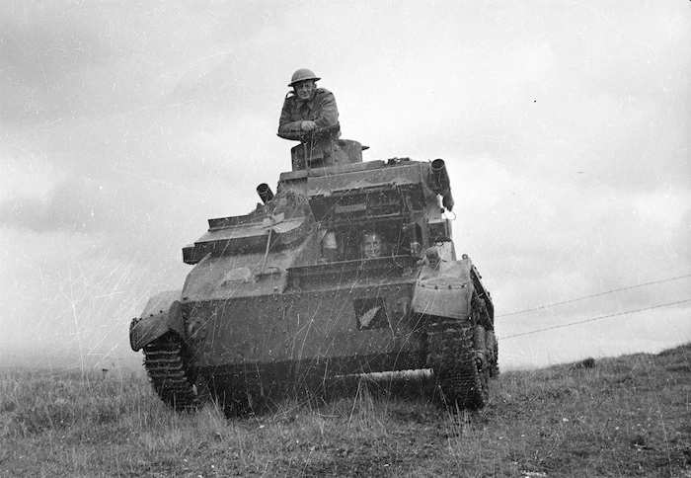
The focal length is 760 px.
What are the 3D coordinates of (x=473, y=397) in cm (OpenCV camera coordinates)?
(123, 153, 737)

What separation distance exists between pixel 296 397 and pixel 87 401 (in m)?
2.98

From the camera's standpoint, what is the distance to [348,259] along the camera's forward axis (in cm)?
829

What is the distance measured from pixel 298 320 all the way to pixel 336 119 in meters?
3.64

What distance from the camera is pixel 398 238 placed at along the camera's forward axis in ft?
26.9

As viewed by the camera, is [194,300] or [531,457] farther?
[194,300]

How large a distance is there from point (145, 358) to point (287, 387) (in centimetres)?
155

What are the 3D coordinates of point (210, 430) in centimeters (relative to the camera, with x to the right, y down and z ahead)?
(-122, 173, 693)

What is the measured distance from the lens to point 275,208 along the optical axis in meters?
9.16

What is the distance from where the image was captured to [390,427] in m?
6.73

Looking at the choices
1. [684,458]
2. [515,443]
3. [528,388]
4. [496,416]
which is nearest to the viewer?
[684,458]

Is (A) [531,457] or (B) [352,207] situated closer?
(A) [531,457]

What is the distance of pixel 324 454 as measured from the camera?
5.70 meters

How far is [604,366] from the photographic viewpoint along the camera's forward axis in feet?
36.7

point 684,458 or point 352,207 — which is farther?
point 352,207

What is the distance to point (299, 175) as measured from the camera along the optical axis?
962 cm

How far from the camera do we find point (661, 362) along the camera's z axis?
11.2 m

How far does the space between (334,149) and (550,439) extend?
5.35 metres

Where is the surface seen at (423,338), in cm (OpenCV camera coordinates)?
(73, 93, 716)

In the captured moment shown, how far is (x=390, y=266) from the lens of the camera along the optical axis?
747 centimetres

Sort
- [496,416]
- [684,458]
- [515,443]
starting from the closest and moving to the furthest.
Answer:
[684,458] < [515,443] < [496,416]

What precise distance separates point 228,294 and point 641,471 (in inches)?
165

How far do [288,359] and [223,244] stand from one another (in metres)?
1.79
